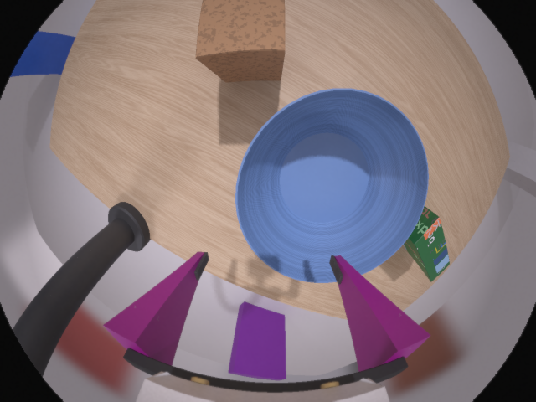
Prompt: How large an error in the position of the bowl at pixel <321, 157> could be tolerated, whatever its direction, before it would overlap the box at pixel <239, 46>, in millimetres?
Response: 32

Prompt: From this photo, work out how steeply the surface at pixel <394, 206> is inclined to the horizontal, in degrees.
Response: 63

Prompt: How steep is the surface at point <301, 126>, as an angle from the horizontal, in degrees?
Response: 59

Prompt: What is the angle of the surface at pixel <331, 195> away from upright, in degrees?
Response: 90

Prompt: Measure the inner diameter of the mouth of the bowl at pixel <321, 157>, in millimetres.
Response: 183

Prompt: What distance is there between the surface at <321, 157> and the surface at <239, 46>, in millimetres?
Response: 141

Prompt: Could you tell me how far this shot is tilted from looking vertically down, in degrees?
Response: 24

